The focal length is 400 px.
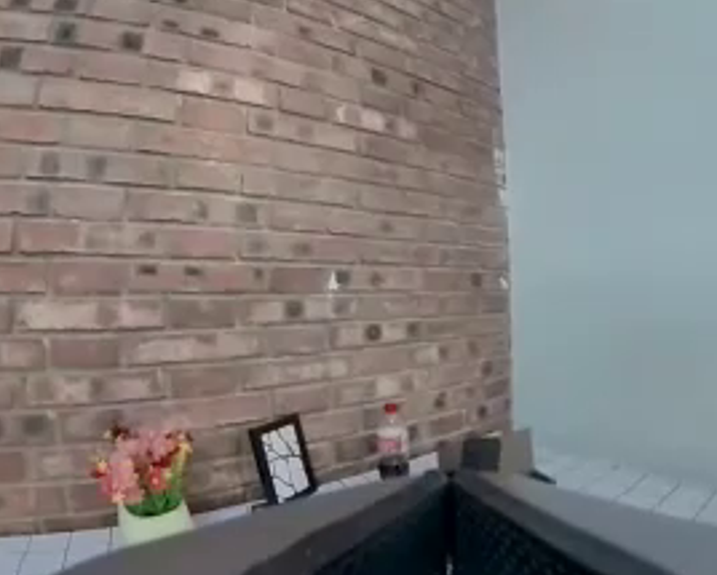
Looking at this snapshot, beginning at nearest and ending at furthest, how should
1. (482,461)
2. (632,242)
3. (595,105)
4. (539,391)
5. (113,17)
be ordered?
(482,461) → (113,17) → (632,242) → (595,105) → (539,391)

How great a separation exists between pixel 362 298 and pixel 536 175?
0.580 m

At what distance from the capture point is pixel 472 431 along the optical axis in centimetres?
99.0

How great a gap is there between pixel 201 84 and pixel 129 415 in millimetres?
589

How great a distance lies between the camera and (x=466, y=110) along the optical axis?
100.6 centimetres

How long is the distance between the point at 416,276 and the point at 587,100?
0.616 metres

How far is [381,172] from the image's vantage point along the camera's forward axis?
877 mm

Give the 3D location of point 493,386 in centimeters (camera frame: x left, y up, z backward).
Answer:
(-35.8, -27.2, -103.3)

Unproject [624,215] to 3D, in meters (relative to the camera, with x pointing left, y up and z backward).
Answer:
(-0.586, 0.161, -0.764)

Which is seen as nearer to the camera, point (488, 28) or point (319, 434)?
point (319, 434)

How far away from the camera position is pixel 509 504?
8.8 cm

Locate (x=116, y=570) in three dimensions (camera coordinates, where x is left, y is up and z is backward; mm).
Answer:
(44, -49, -60)

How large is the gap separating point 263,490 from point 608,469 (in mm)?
677

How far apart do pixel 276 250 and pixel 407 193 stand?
33.4 centimetres

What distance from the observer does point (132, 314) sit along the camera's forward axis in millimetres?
649

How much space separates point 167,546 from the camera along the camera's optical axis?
0.235 feet

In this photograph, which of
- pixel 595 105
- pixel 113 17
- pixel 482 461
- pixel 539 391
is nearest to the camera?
pixel 482 461

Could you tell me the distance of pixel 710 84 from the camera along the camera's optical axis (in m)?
0.565

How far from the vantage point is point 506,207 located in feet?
3.511

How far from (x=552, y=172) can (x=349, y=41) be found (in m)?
0.599

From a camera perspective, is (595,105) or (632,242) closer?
(632,242)

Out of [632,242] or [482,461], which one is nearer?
[482,461]

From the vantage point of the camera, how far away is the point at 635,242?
743 millimetres
